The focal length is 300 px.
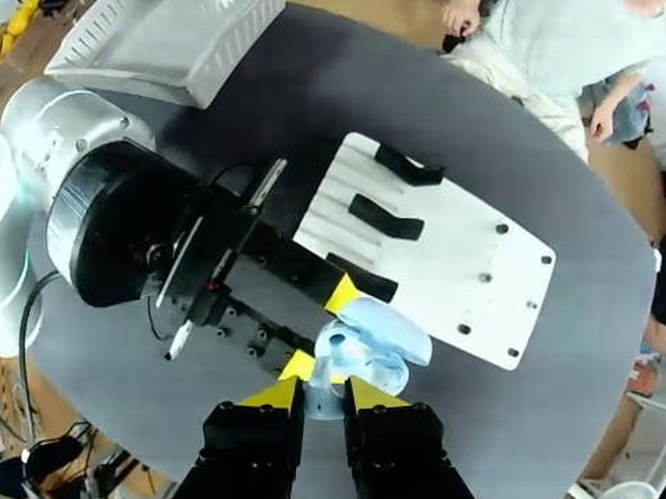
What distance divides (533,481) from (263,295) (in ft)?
1.678

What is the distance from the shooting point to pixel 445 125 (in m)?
0.313

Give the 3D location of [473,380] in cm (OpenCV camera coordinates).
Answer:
(16.2, 14.7, 28.6)

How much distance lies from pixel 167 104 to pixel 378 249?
315 millimetres

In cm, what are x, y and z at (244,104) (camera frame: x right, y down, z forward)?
(-10.2, -17.0, 30.3)

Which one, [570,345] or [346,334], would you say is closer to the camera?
[346,334]

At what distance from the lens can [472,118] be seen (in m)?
0.317

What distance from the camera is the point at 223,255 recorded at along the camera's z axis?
0.140 meters

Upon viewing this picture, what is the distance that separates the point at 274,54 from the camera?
0.311 m

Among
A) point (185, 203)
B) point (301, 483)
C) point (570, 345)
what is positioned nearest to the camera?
point (185, 203)

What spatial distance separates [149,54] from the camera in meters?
0.304

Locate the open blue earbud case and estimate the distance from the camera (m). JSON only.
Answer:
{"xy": [376, 335], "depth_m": 0.128}

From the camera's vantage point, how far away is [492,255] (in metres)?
0.294

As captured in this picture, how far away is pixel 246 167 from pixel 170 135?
11.4cm

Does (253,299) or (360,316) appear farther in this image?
(253,299)

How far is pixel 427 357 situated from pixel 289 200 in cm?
21.6

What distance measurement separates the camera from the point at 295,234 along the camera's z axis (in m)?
0.283

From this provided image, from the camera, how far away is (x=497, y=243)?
29.5 centimetres
